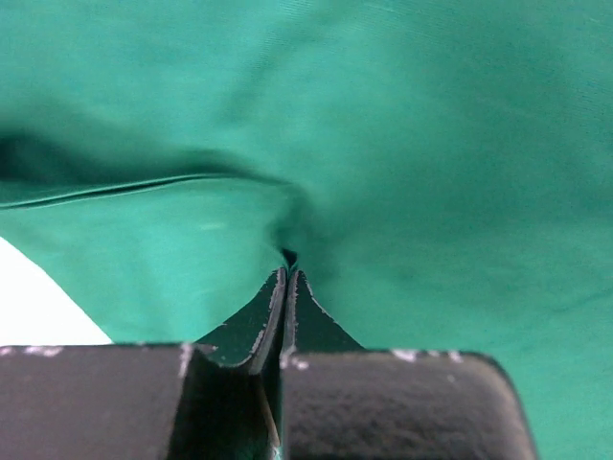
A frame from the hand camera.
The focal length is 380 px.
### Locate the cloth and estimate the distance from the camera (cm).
(431, 144), 13.9 centimetres

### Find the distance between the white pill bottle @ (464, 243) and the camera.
There isn't a white pill bottle in this view.

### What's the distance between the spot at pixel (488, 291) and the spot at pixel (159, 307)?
I get 18.0 centimetres.

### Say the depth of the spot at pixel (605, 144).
Around 11.9 centimetres.

